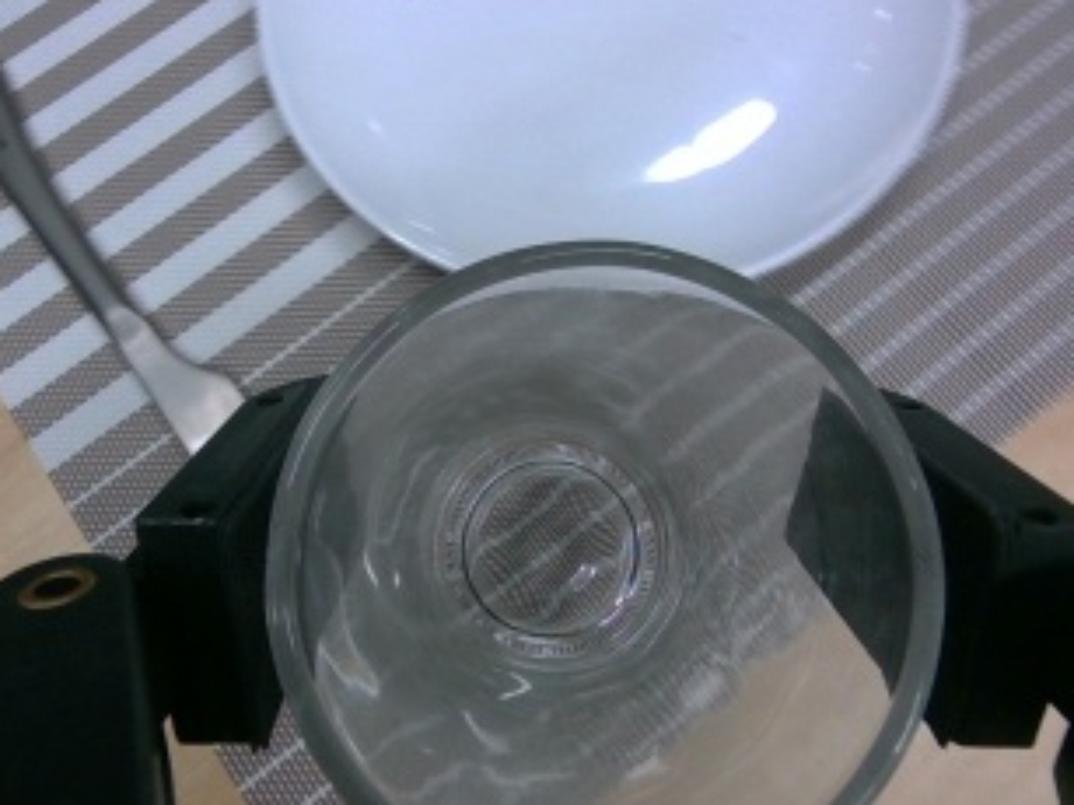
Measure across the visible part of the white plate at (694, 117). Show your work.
Physical span ≈ 17.3 cm
Edge pixels: (292, 129), (928, 129)
Span in pixels = 928 − 292 = 636 px
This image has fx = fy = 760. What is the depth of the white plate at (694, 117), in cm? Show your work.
Distance from the camera = focal length × physical span ÷ span in pixels = 760 × 17.3 ÷ 636 = 20.7 cm
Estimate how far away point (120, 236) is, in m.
0.223
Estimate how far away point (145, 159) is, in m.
0.228
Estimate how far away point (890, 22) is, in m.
0.214
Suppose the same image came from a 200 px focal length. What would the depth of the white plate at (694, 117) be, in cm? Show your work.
Distance from the camera = focal length × physical span ÷ span in pixels = 200 × 17.3 ÷ 636 = 5.4 cm
